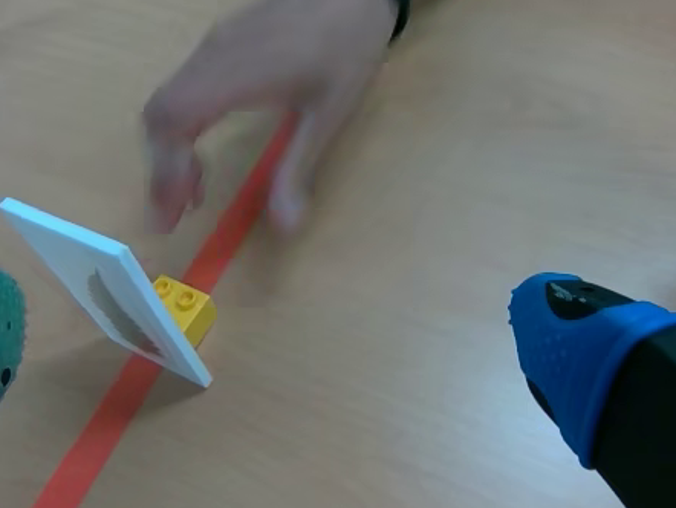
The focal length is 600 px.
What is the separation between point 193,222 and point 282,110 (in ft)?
0.330

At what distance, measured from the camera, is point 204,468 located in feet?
0.904

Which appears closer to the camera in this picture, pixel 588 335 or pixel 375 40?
pixel 588 335

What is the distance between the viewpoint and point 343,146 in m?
0.377

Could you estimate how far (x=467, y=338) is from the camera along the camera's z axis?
0.297 meters

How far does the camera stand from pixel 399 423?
10.92 inches

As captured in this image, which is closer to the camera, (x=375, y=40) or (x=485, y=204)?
(x=375, y=40)

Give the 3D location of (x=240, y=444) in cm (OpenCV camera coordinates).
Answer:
(-4.6, 9.1, 28.0)

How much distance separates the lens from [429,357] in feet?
0.964

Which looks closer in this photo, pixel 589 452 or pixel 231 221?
pixel 589 452

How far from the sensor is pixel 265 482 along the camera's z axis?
0.269 meters

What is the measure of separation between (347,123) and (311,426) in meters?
0.197

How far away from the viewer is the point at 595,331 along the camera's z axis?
0.089m

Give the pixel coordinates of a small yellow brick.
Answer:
(182, 309)

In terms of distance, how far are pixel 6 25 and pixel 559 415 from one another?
0.545 m

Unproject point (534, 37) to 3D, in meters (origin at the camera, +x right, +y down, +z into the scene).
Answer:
(0.132, -0.146, 0.411)

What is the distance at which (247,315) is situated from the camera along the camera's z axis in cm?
31.8

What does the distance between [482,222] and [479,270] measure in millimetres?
31
